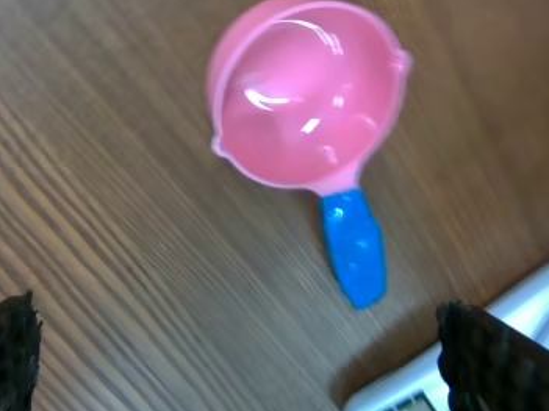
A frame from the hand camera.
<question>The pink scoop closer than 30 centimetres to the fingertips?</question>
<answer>Yes.</answer>
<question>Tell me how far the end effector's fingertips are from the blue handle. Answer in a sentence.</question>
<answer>I estimate 14.1 centimetres.</answer>
